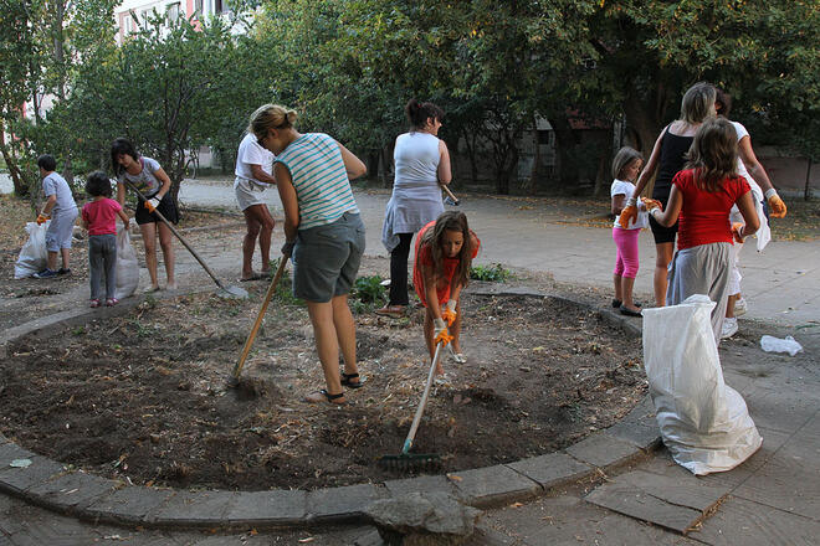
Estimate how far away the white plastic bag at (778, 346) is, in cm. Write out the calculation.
Opposite edges: (759, 341), (803, 348)
Physical size ~ 30.6 cm
Size in pixels = sqrt((803 - 759)**2 + (348 - 341)**2) = 45 px
Focal length ~ 680 px
Distance = focal length * physical size / size in pixels = 680 * 30.6 / 45 = 462.4 cm
